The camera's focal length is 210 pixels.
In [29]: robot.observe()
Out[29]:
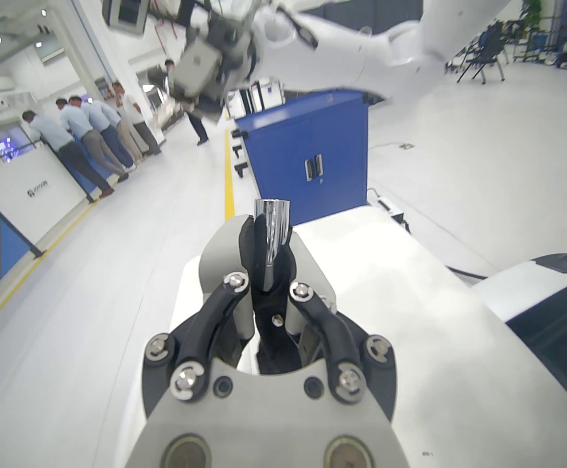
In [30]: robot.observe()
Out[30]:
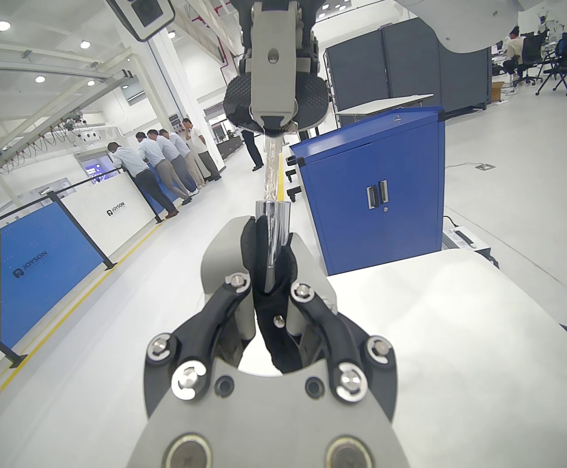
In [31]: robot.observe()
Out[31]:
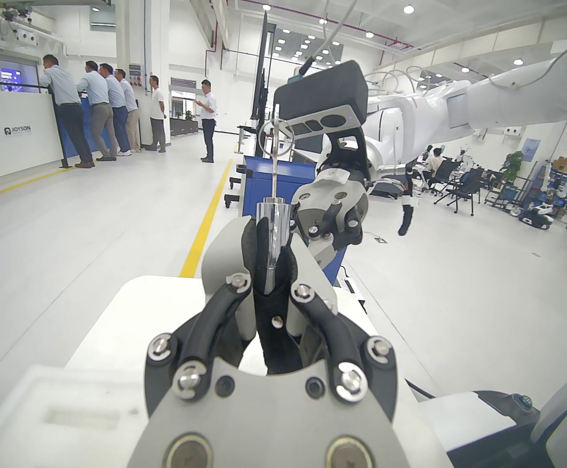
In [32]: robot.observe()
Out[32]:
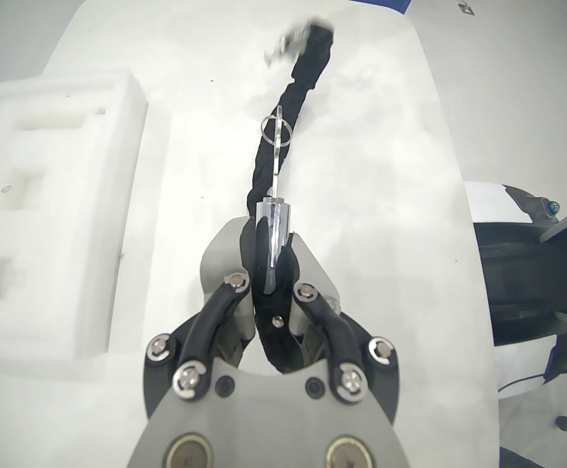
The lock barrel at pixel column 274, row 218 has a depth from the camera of eleven centimetres.
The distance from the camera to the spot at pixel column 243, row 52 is thirty centimetres.
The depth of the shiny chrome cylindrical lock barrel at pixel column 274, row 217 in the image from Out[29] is eleven centimetres.
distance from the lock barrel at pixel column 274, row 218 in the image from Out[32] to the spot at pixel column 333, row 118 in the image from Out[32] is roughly twenty-four centimetres
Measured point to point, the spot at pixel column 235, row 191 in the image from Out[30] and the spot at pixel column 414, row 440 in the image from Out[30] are four hundred five centimetres apart.
